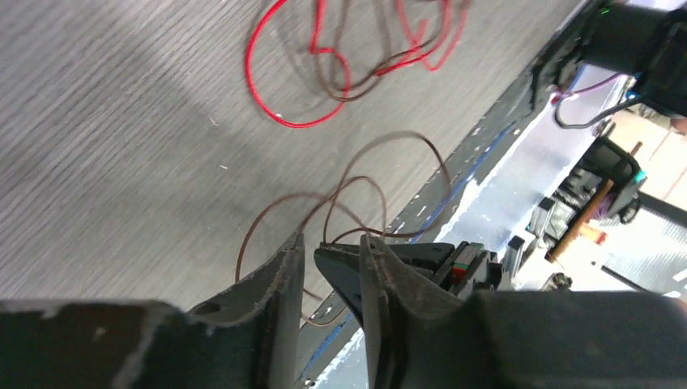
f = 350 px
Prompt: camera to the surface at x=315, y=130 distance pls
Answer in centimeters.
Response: About 18.7 cm

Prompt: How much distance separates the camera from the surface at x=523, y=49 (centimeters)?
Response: About 31.4 cm

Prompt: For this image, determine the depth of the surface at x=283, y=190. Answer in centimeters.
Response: About 19.4 cm

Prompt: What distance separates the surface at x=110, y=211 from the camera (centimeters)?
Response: About 13.4 cm

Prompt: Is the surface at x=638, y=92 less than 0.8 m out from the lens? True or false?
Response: True

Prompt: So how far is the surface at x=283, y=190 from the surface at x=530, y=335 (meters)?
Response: About 0.170 m

